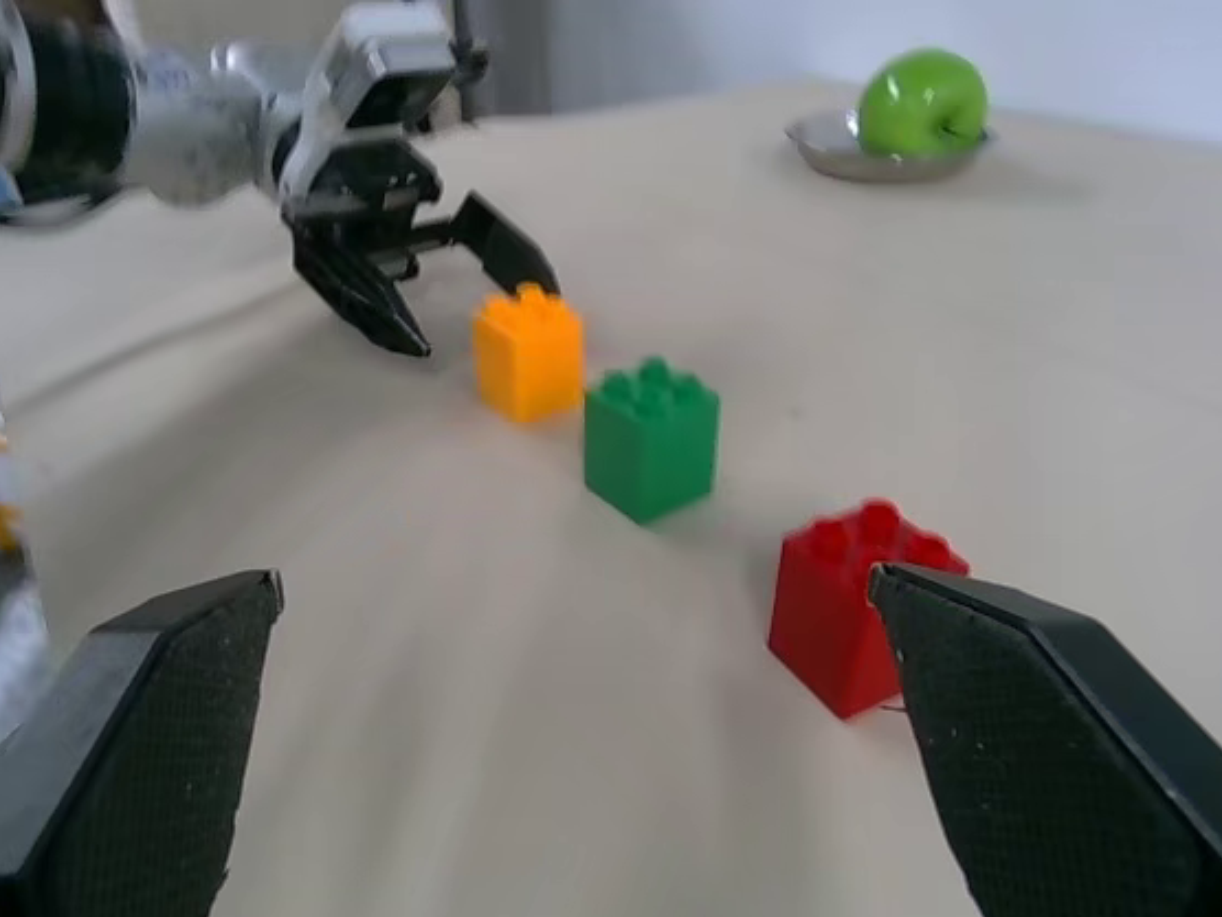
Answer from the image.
the way the red cube at (827, 632) has to move sideways to be horizontally centred in the shot: left.
toward the orange-yellow cube at (530, 361), the camera-relative depth direction for the red cube at (827, 632): farther
Which way the orange-yellow cube at (530, 361) moves to reach the red cube at (827, 632), left or right in the image: right.
Vertical direction of the orange-yellow cube at (530, 361) from the red cube at (827, 632) in the frame: up
The green cube at (651, 416) is the target; the vertical direction the red cube at (827, 632) needs to travel in the image is up.
